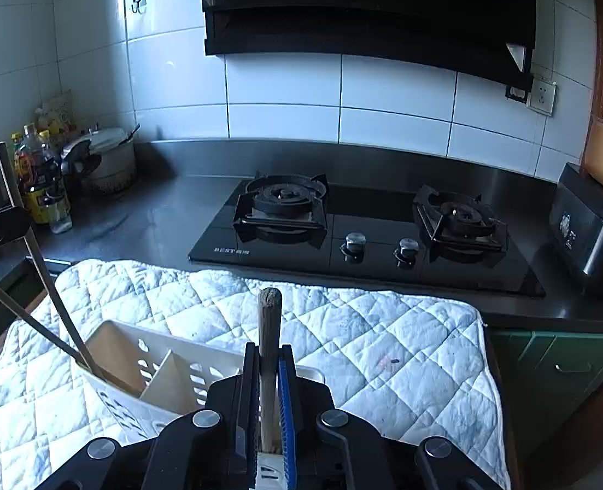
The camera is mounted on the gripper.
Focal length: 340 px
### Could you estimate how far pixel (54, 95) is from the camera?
Around 88.0 centimetres

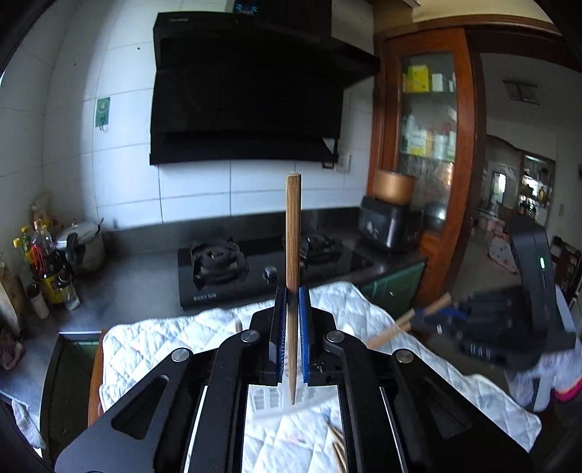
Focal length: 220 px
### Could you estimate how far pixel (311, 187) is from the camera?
Around 118.6 centimetres

